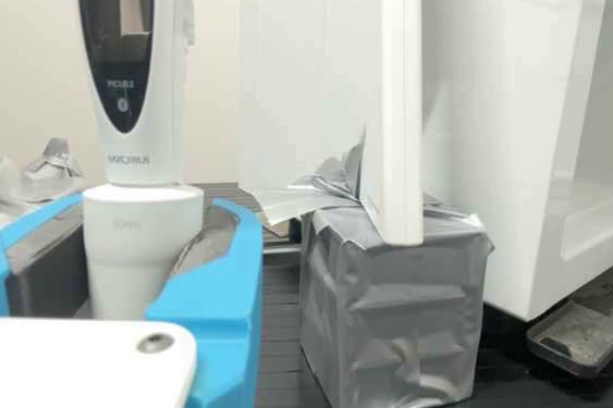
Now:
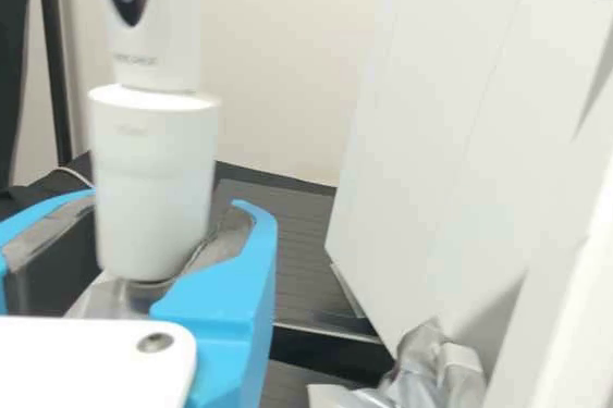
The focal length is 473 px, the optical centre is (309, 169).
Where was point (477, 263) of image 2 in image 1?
[350, 97]
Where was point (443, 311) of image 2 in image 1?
[336, 153]
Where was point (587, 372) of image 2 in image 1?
[402, 0]
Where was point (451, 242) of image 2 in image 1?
[330, 97]
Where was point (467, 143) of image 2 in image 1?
[324, 19]
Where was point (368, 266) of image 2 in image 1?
[274, 174]
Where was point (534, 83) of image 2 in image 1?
out of view
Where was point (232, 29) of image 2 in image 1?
hidden
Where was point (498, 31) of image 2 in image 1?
out of view
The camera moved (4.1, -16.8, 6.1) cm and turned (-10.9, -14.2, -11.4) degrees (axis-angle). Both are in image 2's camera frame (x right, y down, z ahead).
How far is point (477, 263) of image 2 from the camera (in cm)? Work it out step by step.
Same point in image 1: (350, 97)
Lens distortion: small
Corrected for the turn = (350, 97) rotated by (10.9, 14.2, 11.4) degrees = (503, 17)
Disparity in y = 17 - 263 = -246 px
Pixels from centre = 17 - 169 = -152 px
Depth = (focal length * move down - pixels from centre * move ahead) / disparity = (473 * (-16.8) - (-152) * 6.1) / (-246) = (-7946.4 - (-927.2)) / (-246) = -7019.2 / (-246) = 28.5 cm
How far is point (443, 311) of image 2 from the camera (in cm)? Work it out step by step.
Same point in image 1: (336, 153)
Lens distortion: small
Corrected for the turn = (336, 153) rotated by (10.9, 14.2, 11.4) degrees = (472, 77)
Disparity in y = 77 - 311 = -234 px
Pixels from centre = 77 - 169 = -92 px
Depth = (focal length * move down - pixels from centre * move ahead) / disparity = (473 * (-16.8) - (-92) * 6.1) / (-234) = (-7946.4 - (-561.2)) / (-234) = -7385.2 / (-234) = 31.6 cm
